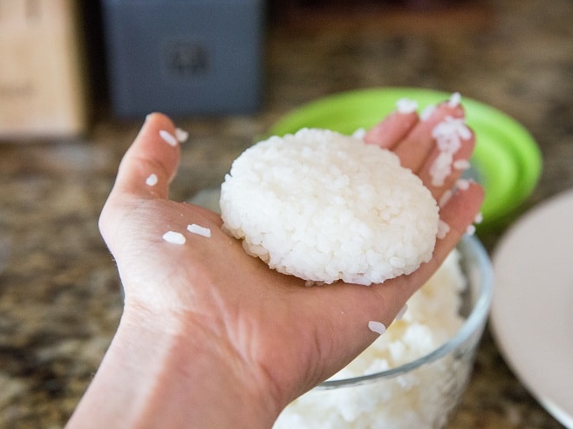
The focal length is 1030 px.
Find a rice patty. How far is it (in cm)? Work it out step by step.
Pixel: (330, 207)
Edges: (221, 185), (436, 232)
Size in the image = sqrt((436 - 221)**2 + (232 - 185)**2) = 220 px
Actual size ~ 8.8 cm
Depth = focal length * actual size / size in the image = 1030 * 8.8 / 220 = 41.2 cm
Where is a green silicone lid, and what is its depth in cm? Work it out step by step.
Pixel: (489, 124)
Edges: (293, 111), (539, 171)
Size in the image = sqrt((539 - 293)**2 + (171 - 111)**2) = 253 px
Actual size ~ 15.7 cm
Depth = focal length * actual size / size in the image = 1030 * 15.7 / 253 = 63.9 cm
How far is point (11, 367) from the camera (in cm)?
49.0
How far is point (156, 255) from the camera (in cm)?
38.0
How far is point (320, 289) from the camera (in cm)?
40.3
